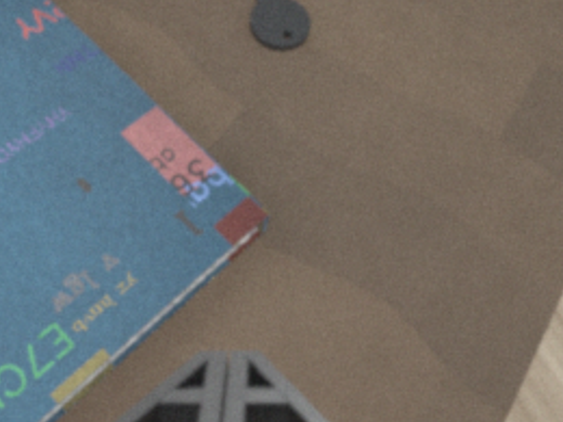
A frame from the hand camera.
distance from camera to the surface at x=89, y=74? (in m) Digits only.
0.25

distance from camera to the key located at x=276, y=14? (in m) Digits only.
0.29

distance from camera to the surface at x=390, y=169? (in m) Digits only.
0.27

distance from camera to the surface at x=501, y=37? (in m) Digits only.
0.30

distance from camera to the surface at x=529, y=418? (in m) Digits only.
0.25

distance from camera to the surface at x=228, y=221? (in m) Digits only.
0.24

